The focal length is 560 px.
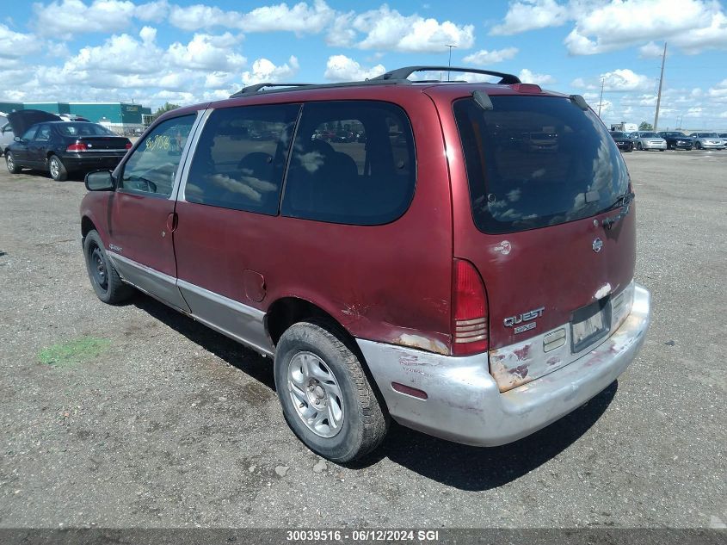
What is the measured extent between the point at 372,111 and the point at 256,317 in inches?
52.6

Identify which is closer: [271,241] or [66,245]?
[271,241]

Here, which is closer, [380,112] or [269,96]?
[380,112]

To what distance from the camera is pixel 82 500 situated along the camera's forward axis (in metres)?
2.67

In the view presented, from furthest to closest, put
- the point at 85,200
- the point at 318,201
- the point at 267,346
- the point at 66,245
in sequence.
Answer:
the point at 66,245 → the point at 85,200 → the point at 267,346 → the point at 318,201

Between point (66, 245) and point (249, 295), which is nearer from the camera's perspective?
point (249, 295)

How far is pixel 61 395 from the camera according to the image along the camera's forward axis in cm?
363

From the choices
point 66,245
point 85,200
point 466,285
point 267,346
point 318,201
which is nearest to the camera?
point 466,285

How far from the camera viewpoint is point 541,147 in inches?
103

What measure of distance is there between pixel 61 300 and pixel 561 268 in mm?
4859

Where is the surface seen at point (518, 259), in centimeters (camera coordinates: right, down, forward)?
(66, -6, 238)

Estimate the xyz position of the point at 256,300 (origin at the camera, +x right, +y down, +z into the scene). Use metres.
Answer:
(-0.61, 0.16, 3.16)

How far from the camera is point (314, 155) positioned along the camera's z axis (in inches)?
113

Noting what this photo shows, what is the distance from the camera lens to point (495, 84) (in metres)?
2.85

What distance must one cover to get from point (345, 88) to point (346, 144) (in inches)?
14.0

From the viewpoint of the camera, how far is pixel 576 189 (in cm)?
271

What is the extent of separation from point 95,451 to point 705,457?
10.8 feet

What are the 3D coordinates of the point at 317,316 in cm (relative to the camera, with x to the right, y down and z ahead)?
(-25, 23, 296)

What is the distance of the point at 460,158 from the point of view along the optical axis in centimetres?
234

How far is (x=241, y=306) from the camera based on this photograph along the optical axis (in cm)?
330

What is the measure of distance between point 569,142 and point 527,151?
1.33 ft

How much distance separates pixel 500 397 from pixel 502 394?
66 mm

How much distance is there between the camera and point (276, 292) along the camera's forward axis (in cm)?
299
